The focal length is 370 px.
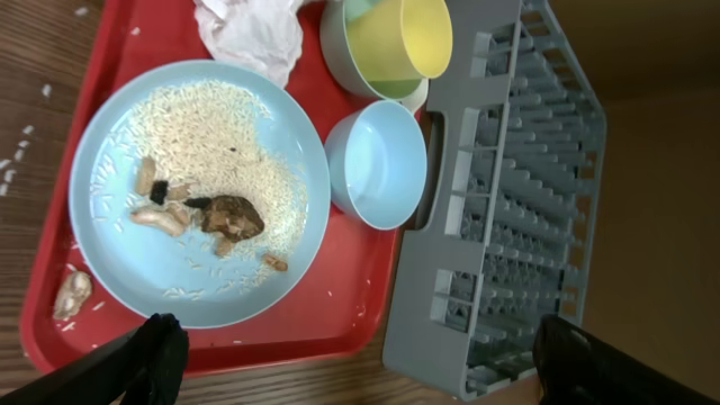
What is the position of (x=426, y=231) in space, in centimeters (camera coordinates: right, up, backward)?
(7.7, -3.2, -42.6)

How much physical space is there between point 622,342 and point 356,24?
833 mm

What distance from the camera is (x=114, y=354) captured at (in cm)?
7.0

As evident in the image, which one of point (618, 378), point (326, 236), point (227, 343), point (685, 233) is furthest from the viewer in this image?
point (685, 233)

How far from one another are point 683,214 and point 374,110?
762mm

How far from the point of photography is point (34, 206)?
20.1cm

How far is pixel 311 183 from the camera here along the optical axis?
32.0 centimetres

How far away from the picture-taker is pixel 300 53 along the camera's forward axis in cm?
31.7

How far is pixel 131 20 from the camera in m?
0.225

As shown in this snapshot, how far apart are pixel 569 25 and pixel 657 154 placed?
0.363 meters

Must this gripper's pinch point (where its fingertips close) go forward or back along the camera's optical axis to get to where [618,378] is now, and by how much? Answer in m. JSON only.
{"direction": "back", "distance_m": 0.031}

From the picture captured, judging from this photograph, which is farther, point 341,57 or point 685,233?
point 685,233

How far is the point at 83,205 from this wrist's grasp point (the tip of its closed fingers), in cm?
19.4

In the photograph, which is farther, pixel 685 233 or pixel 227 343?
pixel 685 233

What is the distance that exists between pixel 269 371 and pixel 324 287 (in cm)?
8.8

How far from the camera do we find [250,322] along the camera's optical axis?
0.302 m

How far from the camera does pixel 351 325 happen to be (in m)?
0.388

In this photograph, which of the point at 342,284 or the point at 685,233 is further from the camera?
the point at 685,233

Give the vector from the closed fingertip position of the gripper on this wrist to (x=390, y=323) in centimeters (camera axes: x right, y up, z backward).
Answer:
(3.7, -10.8, -33.5)

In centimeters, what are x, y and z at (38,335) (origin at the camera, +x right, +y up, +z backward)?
(-17.7, -7.3, -19.8)

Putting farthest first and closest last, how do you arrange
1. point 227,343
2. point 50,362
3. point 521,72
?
point 521,72 > point 227,343 > point 50,362

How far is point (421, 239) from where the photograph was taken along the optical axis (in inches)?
16.85

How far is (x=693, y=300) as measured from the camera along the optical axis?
0.694m

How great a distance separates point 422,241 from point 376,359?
147 mm

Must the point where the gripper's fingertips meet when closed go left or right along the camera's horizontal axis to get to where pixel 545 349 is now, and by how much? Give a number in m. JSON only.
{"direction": "right", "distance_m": 0.047}

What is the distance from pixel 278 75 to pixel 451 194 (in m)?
0.230

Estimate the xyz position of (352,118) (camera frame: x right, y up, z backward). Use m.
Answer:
(-0.007, 0.073, -0.316)
